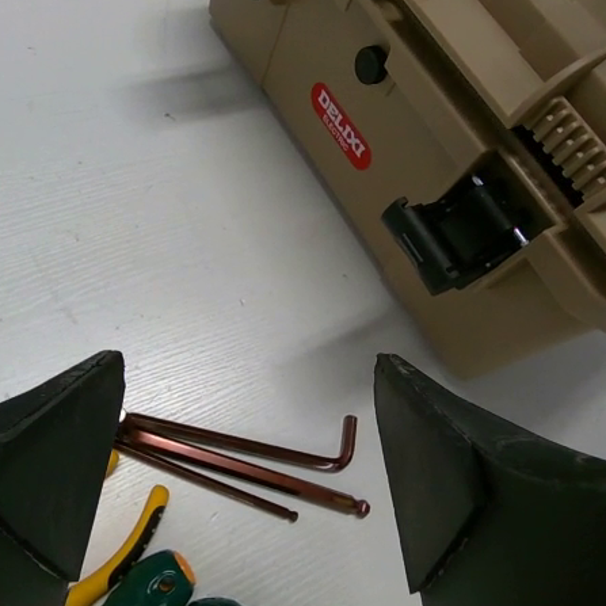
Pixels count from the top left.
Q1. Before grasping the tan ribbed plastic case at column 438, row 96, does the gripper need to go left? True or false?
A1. False.

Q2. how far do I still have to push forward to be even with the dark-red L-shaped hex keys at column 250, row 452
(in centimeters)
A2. 6.3 cm.

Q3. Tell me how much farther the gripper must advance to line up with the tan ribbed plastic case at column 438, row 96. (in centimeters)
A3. 17.8 cm.

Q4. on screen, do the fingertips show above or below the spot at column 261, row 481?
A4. Above.

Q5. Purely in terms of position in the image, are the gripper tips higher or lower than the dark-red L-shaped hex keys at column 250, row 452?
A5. Higher.

